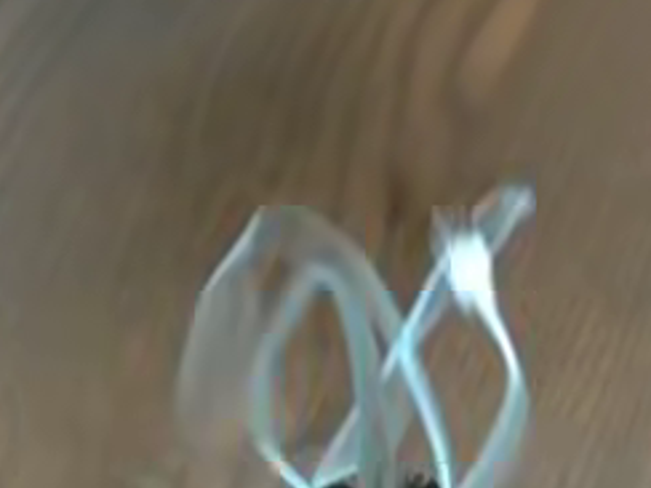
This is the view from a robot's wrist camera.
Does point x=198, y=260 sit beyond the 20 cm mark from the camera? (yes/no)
Yes.
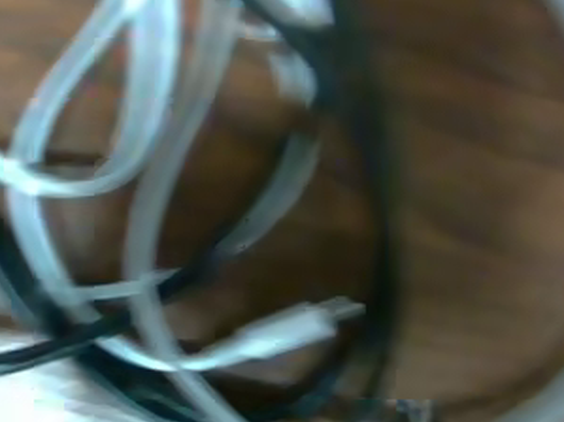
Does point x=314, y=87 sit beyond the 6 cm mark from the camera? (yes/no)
Yes.
